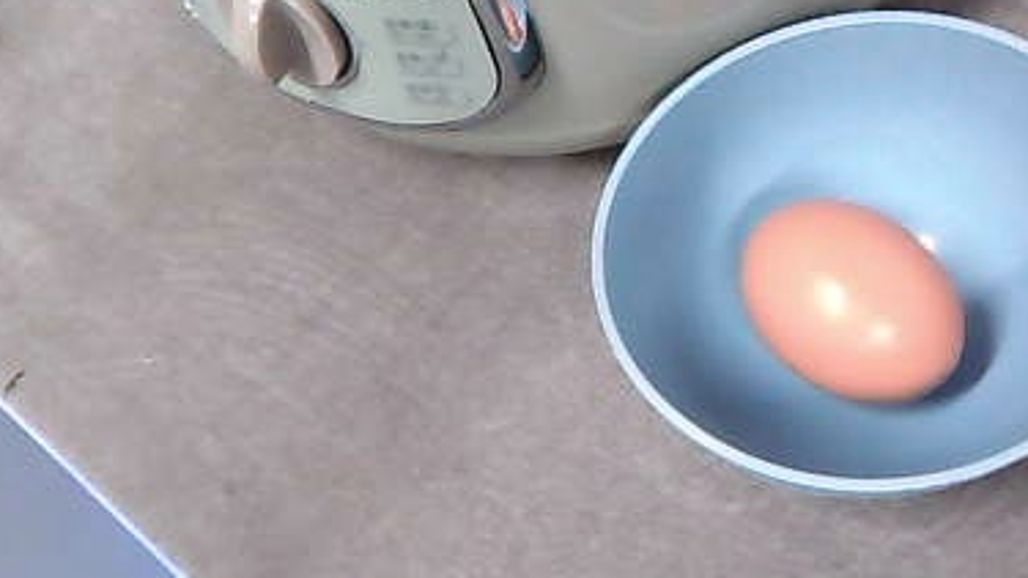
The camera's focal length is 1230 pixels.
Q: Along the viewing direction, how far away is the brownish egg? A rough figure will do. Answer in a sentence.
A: By my estimate, the brownish egg is 12 inches from the camera.
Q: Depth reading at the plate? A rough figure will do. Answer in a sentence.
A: The distance between the lens and the plate is 13 inches.
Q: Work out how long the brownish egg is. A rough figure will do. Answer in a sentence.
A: The physical length of the brownish egg comes to roughly 2 inches.
